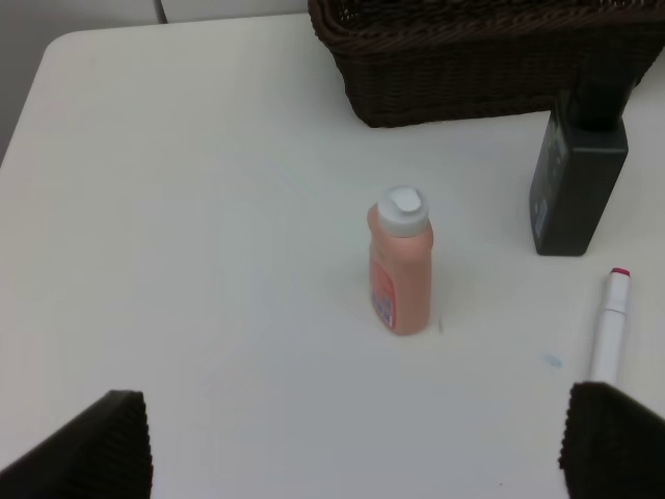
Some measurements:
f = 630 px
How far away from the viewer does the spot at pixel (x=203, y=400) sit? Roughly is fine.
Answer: 37 centimetres.
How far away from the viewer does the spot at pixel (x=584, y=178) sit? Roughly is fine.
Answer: 35 centimetres.
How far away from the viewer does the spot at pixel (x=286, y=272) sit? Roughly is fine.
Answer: 42 centimetres.
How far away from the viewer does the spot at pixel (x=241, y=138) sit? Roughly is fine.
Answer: 50 centimetres.
